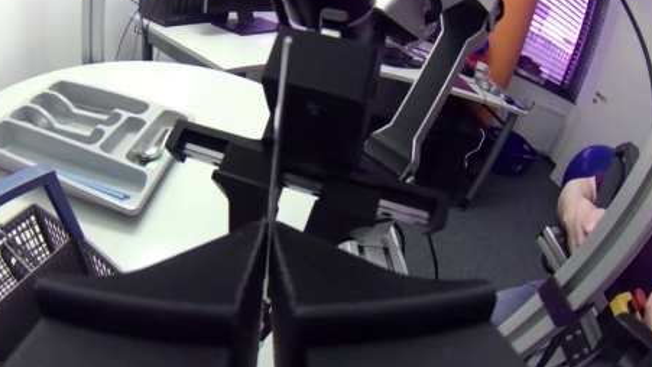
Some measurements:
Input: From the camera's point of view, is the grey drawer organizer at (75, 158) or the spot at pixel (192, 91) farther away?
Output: the spot at pixel (192, 91)
